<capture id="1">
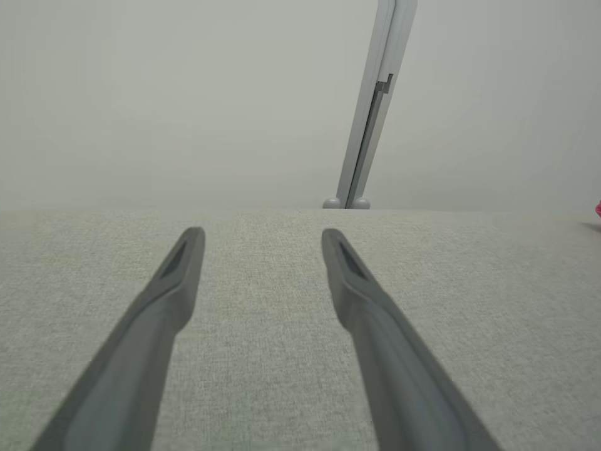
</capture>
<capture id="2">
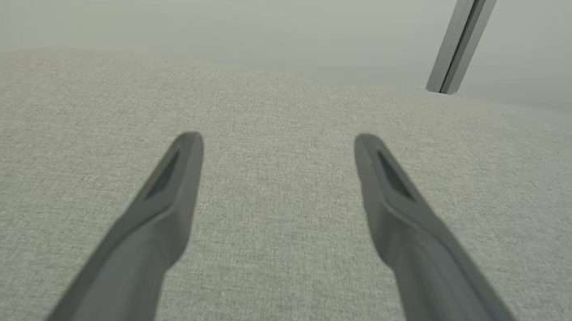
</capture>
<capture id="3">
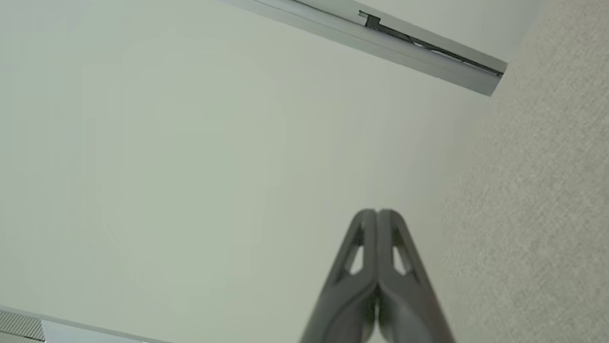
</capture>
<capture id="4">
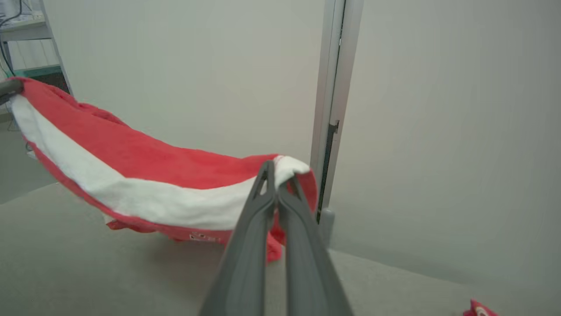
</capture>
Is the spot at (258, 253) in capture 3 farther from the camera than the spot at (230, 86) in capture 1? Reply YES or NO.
YES.
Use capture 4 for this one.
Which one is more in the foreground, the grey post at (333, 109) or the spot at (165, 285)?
The spot at (165, 285).
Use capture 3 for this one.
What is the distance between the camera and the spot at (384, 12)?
64.1 cm.
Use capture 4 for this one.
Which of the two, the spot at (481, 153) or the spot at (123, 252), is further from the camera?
The spot at (481, 153).
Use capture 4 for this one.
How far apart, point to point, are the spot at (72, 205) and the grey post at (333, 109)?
62.2 cm.
